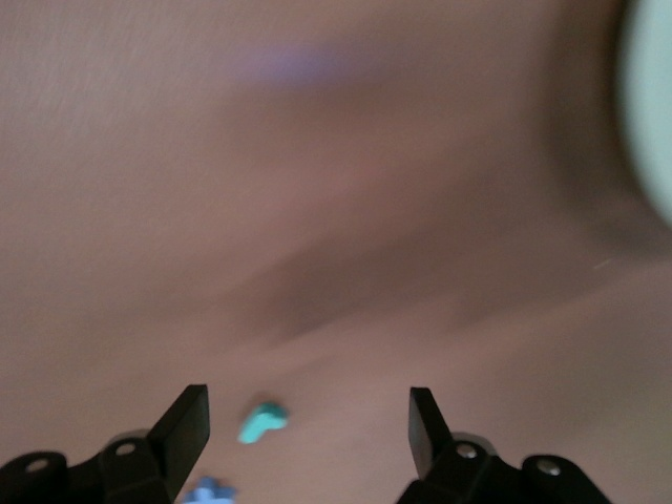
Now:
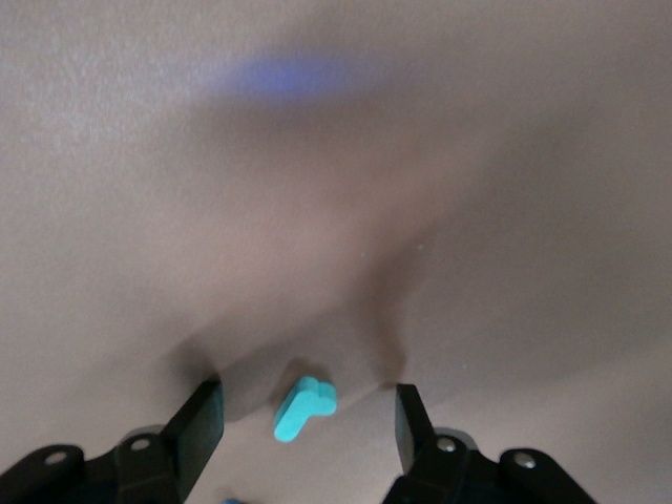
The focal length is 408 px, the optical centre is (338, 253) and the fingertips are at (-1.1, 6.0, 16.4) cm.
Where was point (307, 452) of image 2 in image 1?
[261, 450]
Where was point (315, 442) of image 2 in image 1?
[269, 444]
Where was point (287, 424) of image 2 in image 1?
[247, 432]
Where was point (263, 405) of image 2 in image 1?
[229, 420]
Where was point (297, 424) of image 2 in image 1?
[256, 433]
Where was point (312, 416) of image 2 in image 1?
[268, 428]
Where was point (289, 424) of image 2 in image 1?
[249, 432]
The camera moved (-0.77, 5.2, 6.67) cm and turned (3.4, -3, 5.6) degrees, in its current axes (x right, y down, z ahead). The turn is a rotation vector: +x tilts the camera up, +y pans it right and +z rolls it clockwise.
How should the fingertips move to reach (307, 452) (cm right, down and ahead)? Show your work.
Match in image 1: (261, 450)
Lens distortion: small
Corrected for the turn = (261, 450) rotated by (-3.4, 3, -5.6) degrees = (302, 485)
Disparity in y = 485 - 452 = 33 px
Pixels from centre = 485 - 253 = 232 px
Depth = (focal length · move down - pixels from centre · move ahead) / disparity = (408 · 5.2 - 232 · 6.67) / 33 = (2121.6 - 1547.44) / 33 = 574.16 / 33 = 17.4 cm
Right of the camera = (x - centre x) · depth / focal length = (307 - 338) · 17.4 / 408 = -1.3 cm
Down from the camera = (y - centre y) · depth / focal length = (452 - 253) · 17.4 / 408 = 8.5 cm
Offset = (right, down, depth) - fingertips = (-1.3, 8.5, 17.4) - (-1.1, 6.0, 16.4) = (-0.2, 2.5, 1.0) cm
Between the fingers? no
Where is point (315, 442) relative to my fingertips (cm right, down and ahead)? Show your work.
Match in image 1: (269, 444)
Lens distortion: small
Corrected for the turn = (269, 444) rotated by (-3.4, 3, -5.6) degrees = (310, 478)
Disparity in y = 478 - 442 = 36 px
Pixels from centre = 478 - 253 = 225 px
Depth = (focal length · move down - pixels from centre · move ahead) / disparity = (408 · 5.2 - 225 · 6.67) / 36 = (2121.6 - 1500.75) / 36 = 620.85 / 36 = 17.2 cm
Right of the camera = (x - centre x) · depth / focal length = (315 - 338) · 17.2 / 408 = -1.0 cm
Down from the camera = (y - centre y) · depth / focal length = (442 - 253) · 17.2 / 408 = 8.0 cm
Offset = (right, down, depth) - fingertips = (-1.0, 8.0, 17.2) - (-1.1, 6.0, 16.4) = (0.1, 2.0, 0.8) cm
Between the fingers? no
